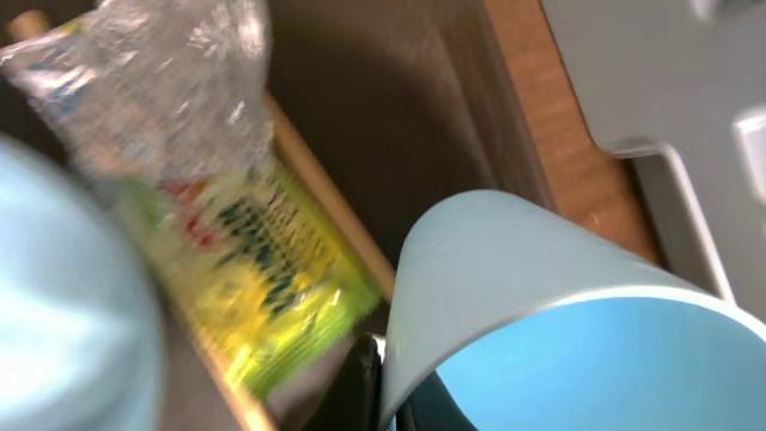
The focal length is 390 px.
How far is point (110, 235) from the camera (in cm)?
8.9
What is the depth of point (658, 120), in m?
0.158
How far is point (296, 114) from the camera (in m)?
0.145
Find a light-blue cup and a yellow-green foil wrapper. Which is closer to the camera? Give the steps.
Light-blue cup: pixel (572, 341), depth ~ 10.6 cm
Yellow-green foil wrapper: pixel (269, 285), depth ~ 13.2 cm
Comparison: 10.6 < 13.2
Closer to the camera: light-blue cup
